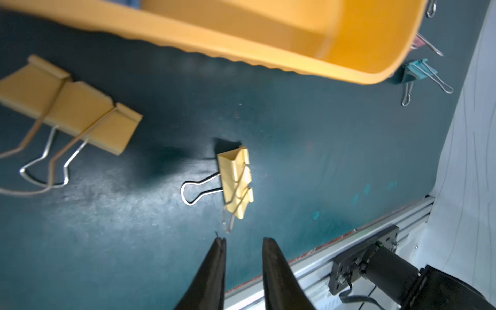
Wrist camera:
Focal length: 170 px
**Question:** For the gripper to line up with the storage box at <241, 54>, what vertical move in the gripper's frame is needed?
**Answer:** Up: 8.9 cm.

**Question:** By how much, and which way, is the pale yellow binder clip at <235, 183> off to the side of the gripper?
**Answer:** Left: 0.8 cm.

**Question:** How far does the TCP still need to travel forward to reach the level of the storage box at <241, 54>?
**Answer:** About 1.3 cm.

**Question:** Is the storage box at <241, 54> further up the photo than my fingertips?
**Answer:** Yes.

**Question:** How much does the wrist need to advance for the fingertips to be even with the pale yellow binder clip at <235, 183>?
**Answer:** About 5.4 cm.

